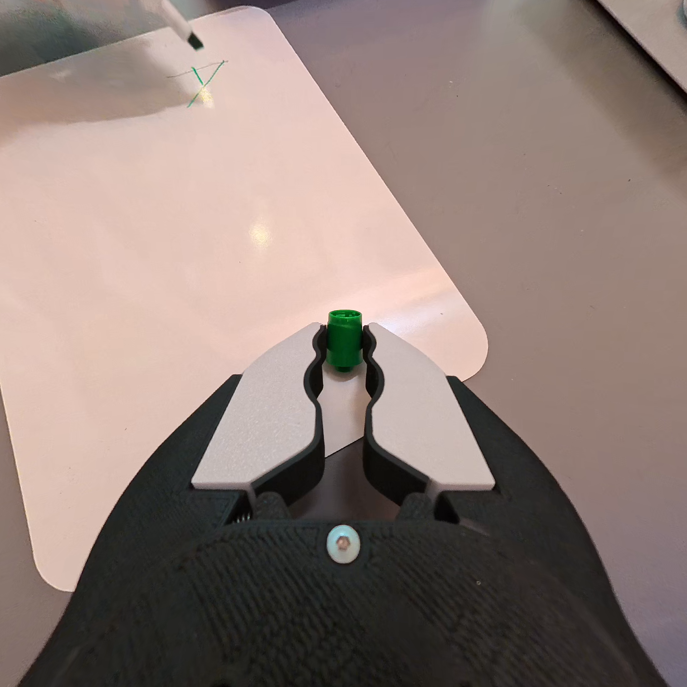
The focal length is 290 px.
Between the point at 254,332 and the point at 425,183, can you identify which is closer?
the point at 254,332

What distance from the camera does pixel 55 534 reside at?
12.5 cm

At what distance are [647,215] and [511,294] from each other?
0.356ft

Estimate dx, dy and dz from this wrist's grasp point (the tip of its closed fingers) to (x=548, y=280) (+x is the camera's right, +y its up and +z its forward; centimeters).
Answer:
(11.7, 2.9, 2.0)

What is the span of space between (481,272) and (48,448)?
0.777 ft

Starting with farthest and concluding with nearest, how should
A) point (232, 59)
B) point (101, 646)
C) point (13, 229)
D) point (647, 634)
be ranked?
1. point (232, 59)
2. point (13, 229)
3. point (647, 634)
4. point (101, 646)

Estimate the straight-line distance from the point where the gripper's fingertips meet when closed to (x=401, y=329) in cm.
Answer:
3.2

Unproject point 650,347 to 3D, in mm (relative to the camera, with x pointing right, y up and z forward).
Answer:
(165, -2, 155)

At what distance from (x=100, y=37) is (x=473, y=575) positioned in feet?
1.213

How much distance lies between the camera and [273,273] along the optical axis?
162mm

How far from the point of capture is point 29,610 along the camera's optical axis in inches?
4.64

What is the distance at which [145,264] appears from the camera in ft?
0.531

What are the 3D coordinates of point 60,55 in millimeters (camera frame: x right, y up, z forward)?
(-203, 206, 206)

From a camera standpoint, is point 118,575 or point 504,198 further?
point 504,198

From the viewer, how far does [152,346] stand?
0.149 m

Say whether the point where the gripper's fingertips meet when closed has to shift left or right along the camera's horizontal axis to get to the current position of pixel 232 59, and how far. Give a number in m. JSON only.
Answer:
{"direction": "left", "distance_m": 0.081}

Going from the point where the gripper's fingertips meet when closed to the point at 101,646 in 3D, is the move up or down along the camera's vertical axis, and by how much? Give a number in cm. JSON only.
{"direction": "down", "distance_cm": 4.9}

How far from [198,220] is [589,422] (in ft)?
0.781

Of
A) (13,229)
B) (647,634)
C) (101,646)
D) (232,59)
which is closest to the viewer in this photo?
(101,646)

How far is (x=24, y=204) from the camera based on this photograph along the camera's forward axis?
171 millimetres

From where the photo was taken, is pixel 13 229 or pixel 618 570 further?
pixel 13 229

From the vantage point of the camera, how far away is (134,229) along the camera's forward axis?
0.551 feet

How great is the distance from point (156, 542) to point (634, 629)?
18.9cm

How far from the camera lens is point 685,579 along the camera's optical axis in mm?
125

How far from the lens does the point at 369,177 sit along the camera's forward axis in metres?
0.182

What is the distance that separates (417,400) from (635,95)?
0.296m

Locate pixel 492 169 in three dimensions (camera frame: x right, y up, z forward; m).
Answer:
(0.097, 0.113, 0.187)
